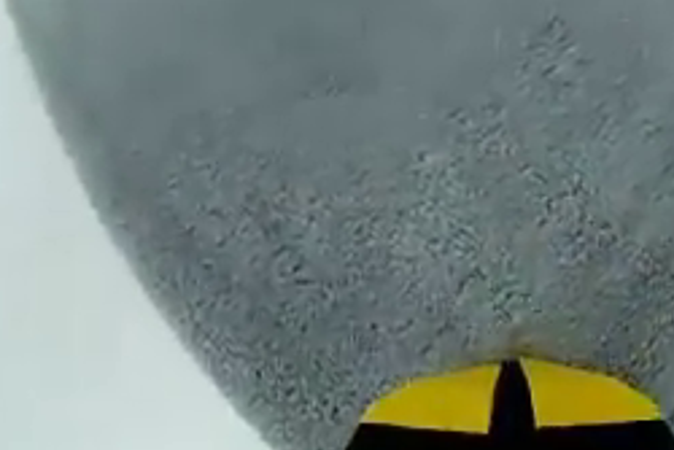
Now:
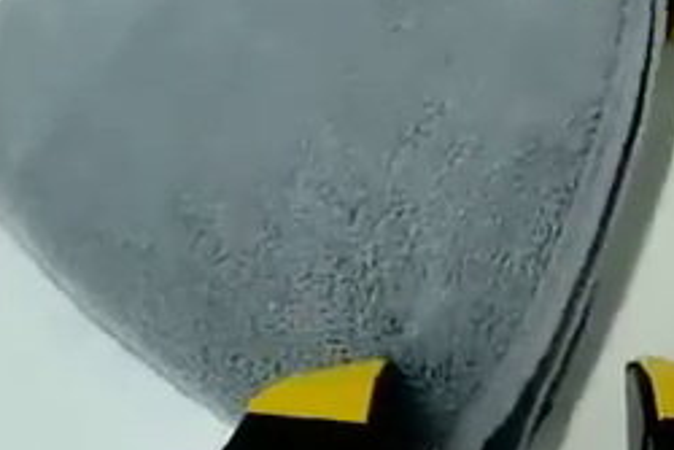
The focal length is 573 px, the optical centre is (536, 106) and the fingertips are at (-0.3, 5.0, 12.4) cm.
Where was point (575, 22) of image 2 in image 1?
out of view
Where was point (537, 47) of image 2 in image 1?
out of view
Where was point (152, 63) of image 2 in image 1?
[261, 19]
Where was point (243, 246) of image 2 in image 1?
[327, 248]
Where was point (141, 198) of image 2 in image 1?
[221, 164]
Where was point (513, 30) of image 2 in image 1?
out of view
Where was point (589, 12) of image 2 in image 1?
out of view
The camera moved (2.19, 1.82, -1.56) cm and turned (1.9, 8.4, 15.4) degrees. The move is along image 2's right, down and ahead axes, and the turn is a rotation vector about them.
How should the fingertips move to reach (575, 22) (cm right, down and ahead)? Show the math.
Match in image 1: out of view, so can't triangulate
Depth ≈ 16.8 cm
Right of the camera = (x − centre x) × depth ÷ focal length = (575 − 536) × 16.8 ÷ 573 = 1.1 cm
Down from the camera = (y − centre y) × depth ÷ focal length = (22 − 106) × 16.8 ÷ 573 = -2.5 cm
Offset = (right, down, depth) − fingertips = (1.1, -2.5, 16.8) − (-0.3, 5.0, 12.4) = (1.4, -7.5, 4.4) cm
Would the fingertips close on that exact spot? no
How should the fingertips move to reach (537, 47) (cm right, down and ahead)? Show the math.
Match in image 1: out of view, so can't triangulate
Depth ≈ 16.2 cm
Right of the camera = (x − centre x) × depth ÷ focal length = (537 − 536) × 16.2 ÷ 573 = 0.0 cm
Down from the camera = (y − centre y) × depth ÷ focal length = (47 − 106) × 16.2 ÷ 573 = -1.7 cm
Offset = (right, down, depth) − fingertips = (0.0, -1.7, 16.2) − (-0.3, 5.0, 12.4) = (0.3, -6.7, 3.8) cm
Would the fingertips close on that exact spot? no
